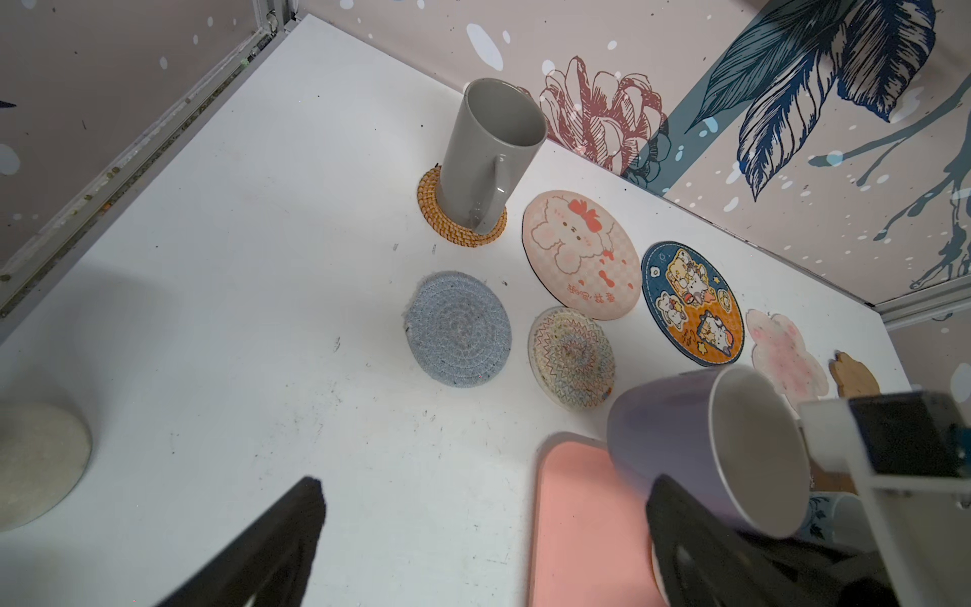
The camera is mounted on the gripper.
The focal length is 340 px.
Q: If this image were displayed mirrored, would the lavender mug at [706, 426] show up on the right or left half?
A: left
Q: If a hand at the photo's centre reaches for the lavender mug, does it go right or left?
A: right
